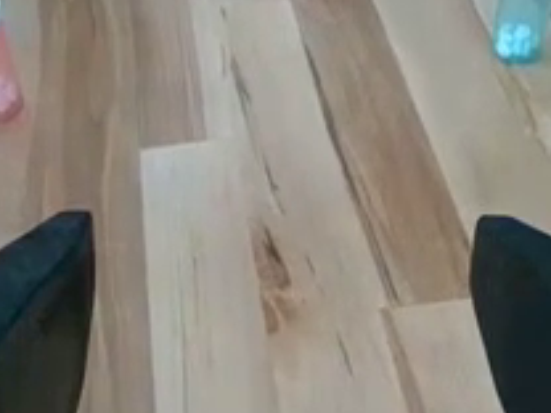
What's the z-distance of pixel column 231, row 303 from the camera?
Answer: ~0.340 meters
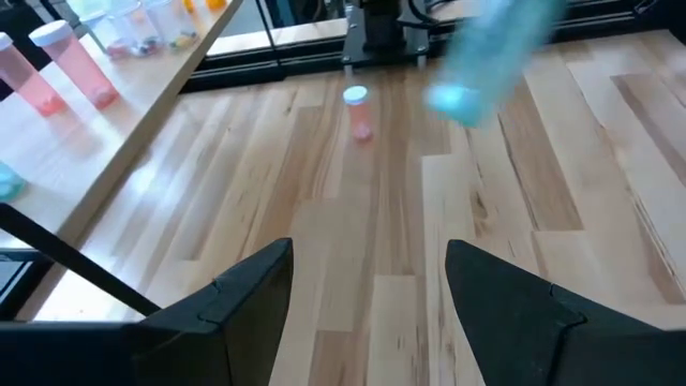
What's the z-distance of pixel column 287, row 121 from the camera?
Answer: ~0.471 meters
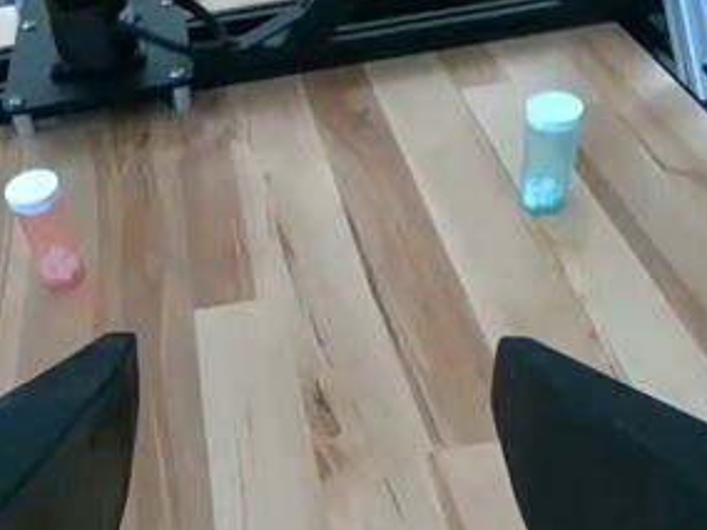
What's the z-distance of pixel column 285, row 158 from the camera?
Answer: ~0.480 meters
